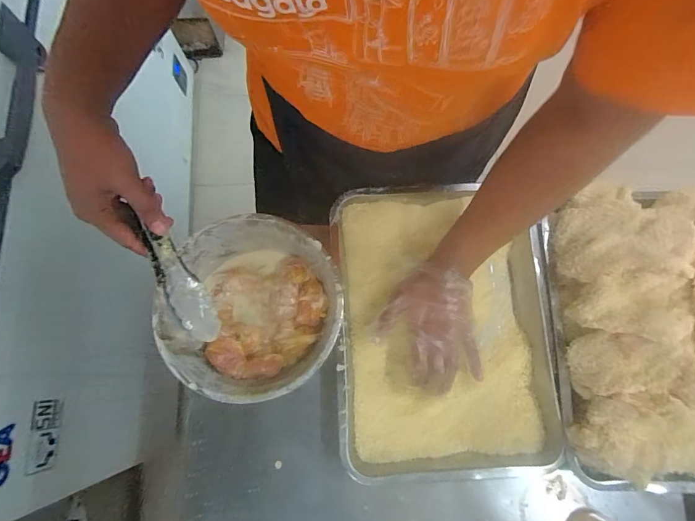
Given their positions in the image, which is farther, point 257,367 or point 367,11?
point 257,367

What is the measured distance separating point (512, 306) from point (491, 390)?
0.402 feet

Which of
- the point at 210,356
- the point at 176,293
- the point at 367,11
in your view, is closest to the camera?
the point at 367,11

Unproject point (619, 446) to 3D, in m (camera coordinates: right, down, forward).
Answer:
(0.305, 0.209, 0.421)

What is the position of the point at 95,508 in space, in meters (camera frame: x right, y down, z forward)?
(-0.643, 0.637, 0.998)

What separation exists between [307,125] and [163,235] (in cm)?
24.1

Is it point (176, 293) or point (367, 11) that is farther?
point (176, 293)

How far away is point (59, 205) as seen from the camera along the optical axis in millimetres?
795

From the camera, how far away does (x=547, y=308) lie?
51.6 cm

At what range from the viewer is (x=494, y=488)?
50.5cm

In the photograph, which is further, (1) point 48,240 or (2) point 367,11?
(1) point 48,240

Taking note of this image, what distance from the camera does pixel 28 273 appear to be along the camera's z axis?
2.342 ft

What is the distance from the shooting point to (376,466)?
48.7 cm

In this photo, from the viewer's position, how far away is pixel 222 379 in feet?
1.59

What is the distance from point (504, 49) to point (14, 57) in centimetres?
88.5

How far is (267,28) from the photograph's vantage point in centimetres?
27.5

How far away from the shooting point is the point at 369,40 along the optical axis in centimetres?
25.2

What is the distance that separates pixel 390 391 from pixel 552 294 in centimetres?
25.6

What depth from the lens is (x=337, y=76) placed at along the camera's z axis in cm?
33.5

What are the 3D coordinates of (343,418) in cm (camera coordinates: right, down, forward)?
(-0.4, 19.6, 47.7)

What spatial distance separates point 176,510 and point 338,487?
1.00 metres

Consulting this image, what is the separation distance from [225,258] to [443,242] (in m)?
0.30

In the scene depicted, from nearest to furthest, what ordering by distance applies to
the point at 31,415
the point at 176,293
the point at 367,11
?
the point at 367,11, the point at 176,293, the point at 31,415
